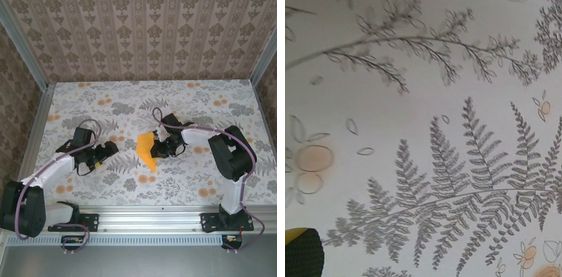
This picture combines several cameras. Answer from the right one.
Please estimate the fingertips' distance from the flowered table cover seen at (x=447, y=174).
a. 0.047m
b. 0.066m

b

